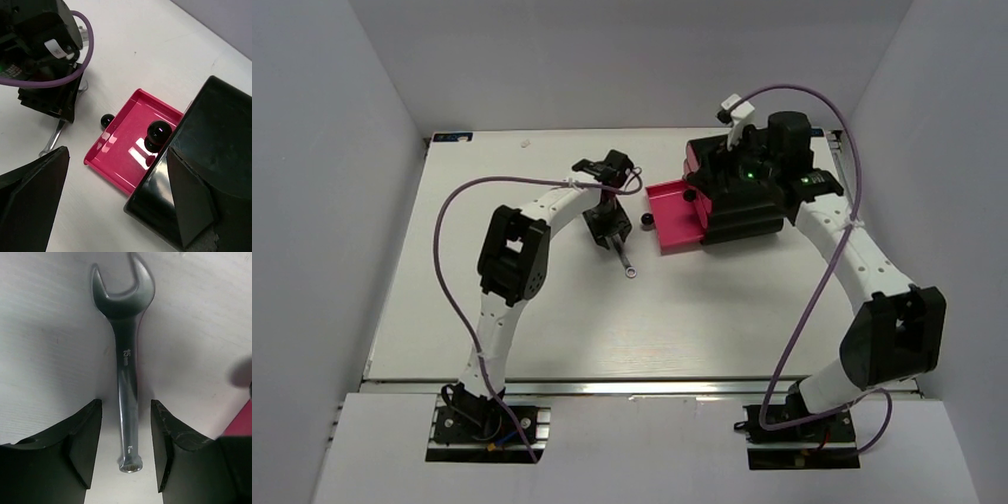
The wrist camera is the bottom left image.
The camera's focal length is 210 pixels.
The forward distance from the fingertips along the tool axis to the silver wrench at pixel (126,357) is 6mm.
